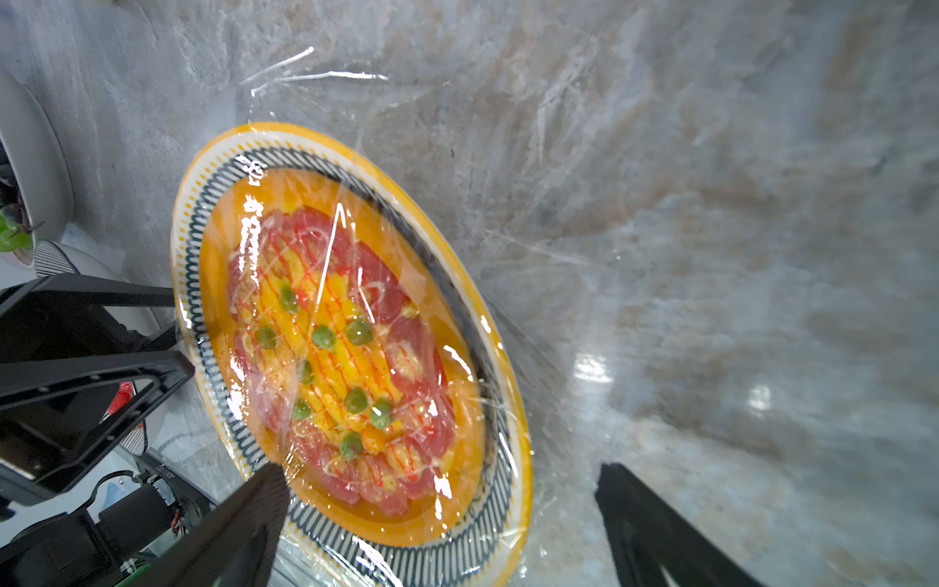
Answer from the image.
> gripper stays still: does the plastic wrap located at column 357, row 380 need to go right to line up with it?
Yep
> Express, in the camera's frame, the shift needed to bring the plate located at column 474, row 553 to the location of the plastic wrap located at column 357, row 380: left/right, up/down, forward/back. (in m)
left: 0.051, up: 0.060 and forward: 0.016
